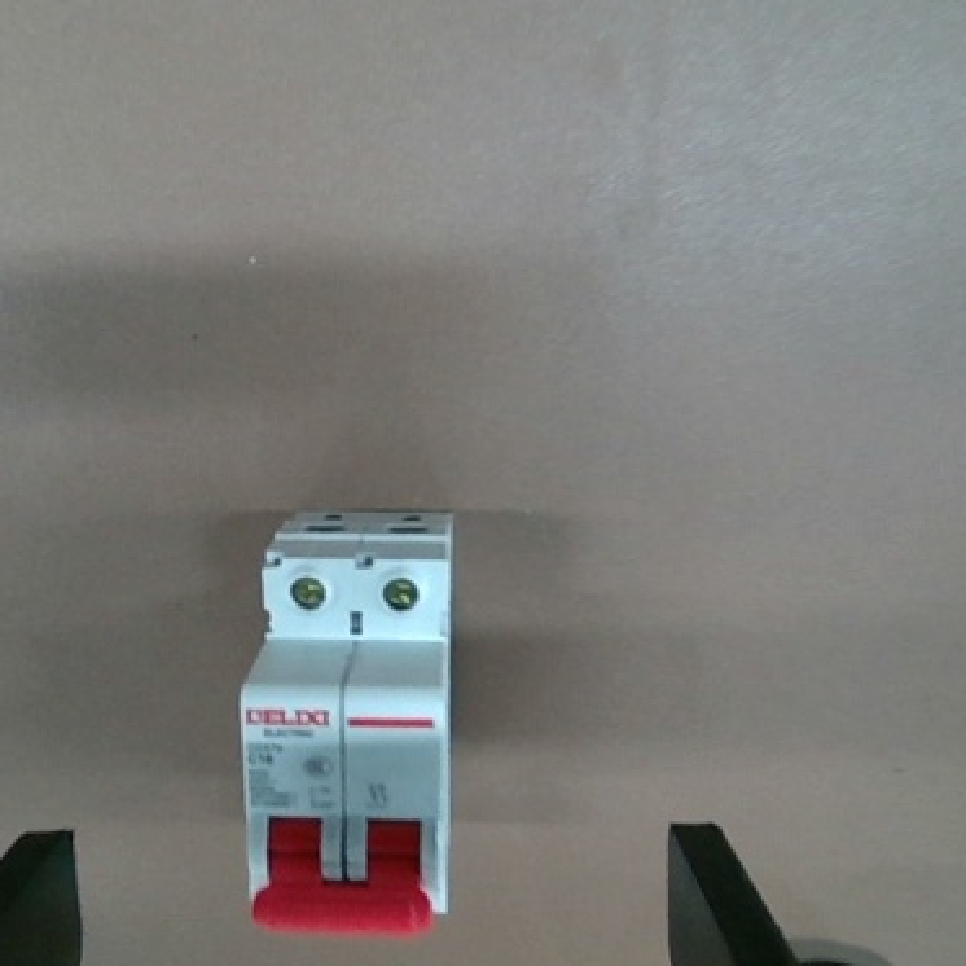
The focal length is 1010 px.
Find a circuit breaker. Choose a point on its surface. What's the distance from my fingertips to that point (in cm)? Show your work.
Where the fingertips would meet: at (372, 845), depth ≈ 16.4 cm
Circuit breaker: at (348, 723), depth ≈ 17.9 cm
Forward = object depth - fingertip depth = 17.9 - 16.4 = 1.5 cm
Right of the fingertips ≈ -0.5 cm
Down from the fingertips ≈ -1.6 cm
Distance = √(forward² + right² + down²) = √(1.5² + (-0.5)² + (-1.6)²) = 2.2 cm
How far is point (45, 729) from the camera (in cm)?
24.9
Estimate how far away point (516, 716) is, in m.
0.24
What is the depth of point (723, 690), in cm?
24.0
